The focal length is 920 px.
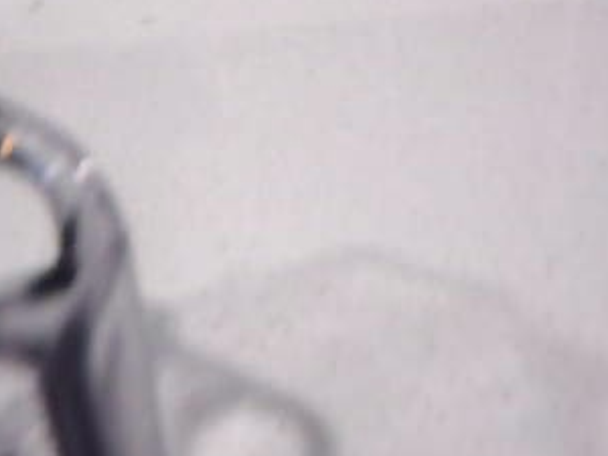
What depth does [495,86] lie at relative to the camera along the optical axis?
24.7 centimetres

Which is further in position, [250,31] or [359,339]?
[250,31]

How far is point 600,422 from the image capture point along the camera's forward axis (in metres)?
0.164

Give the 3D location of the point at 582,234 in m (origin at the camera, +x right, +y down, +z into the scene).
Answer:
(0.058, 0.001, 0.200)

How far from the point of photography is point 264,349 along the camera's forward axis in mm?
182

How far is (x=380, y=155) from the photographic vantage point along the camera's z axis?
0.750 feet

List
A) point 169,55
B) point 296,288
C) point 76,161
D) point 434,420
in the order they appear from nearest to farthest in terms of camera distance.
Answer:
1. point 434,420
2. point 296,288
3. point 76,161
4. point 169,55

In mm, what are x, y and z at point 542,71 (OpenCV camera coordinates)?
(63, -42, 250)

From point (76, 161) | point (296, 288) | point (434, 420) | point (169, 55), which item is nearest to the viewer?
point (434, 420)

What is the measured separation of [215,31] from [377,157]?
8.8 centimetres

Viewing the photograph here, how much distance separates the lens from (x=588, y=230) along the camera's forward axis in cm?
20.1

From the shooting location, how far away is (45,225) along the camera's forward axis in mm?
219

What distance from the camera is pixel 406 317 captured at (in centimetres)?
18.6

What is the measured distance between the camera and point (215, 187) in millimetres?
224

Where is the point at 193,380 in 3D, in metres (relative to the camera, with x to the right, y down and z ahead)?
(-0.021, 0.029, 0.177)

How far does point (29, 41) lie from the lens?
295 millimetres

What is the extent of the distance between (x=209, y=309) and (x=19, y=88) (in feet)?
0.397

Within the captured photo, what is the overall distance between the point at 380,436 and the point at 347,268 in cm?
4.4

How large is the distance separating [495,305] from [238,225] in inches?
2.38

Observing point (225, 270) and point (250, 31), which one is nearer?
point (225, 270)

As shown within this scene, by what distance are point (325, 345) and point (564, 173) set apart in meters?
0.074

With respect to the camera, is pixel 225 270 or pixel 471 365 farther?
pixel 225 270

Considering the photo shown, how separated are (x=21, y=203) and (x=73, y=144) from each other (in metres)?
0.021
